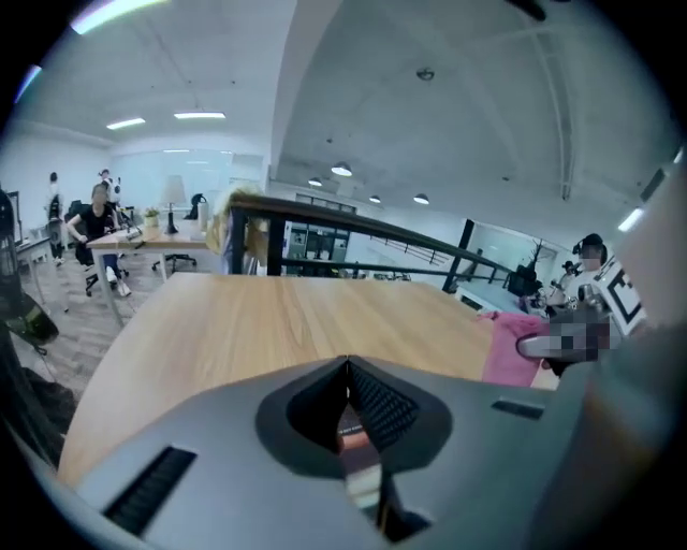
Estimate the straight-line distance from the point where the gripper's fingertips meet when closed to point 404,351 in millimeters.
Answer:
276

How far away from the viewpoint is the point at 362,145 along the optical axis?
148.15 inches

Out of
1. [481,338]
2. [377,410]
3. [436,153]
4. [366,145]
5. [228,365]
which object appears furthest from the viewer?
[366,145]

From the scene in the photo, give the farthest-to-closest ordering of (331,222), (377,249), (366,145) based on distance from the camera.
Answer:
(377,249)
(366,145)
(331,222)

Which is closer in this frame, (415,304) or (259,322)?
(259,322)

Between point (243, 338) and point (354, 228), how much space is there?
0.610 meters

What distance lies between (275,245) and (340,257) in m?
7.048

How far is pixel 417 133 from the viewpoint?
9.017ft

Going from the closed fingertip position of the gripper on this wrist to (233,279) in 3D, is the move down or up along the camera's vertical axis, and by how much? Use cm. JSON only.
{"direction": "up", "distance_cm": 3.8}

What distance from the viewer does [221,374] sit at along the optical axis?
183 mm

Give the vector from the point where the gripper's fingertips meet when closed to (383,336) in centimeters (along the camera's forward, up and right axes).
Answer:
(25.5, -9.4, 8.7)

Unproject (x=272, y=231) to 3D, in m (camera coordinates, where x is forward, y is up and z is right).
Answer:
(0.576, 0.167, -0.275)

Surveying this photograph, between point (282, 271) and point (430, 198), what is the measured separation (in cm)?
718.1

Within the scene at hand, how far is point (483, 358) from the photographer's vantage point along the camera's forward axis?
0.326 meters

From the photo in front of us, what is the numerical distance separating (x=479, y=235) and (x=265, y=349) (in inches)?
270.92

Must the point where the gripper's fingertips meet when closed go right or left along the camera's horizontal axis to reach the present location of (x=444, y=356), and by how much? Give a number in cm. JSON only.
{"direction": "right", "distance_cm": 23.4}

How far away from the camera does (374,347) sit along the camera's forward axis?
32.5 cm

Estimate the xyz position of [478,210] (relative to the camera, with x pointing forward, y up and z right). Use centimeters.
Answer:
(417.6, 213.3, 438.9)

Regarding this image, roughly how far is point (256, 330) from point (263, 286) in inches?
7.83

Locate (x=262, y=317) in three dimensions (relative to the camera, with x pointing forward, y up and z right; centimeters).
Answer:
(33.1, -9.5, -18.2)

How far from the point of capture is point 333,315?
40.6 cm

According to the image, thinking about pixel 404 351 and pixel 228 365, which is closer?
pixel 228 365

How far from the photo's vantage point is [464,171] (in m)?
3.406

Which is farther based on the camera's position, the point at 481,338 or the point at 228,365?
the point at 481,338

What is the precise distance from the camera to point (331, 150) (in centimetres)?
431.2

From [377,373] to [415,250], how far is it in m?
6.746

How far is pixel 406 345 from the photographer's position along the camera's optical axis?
35.0 centimetres
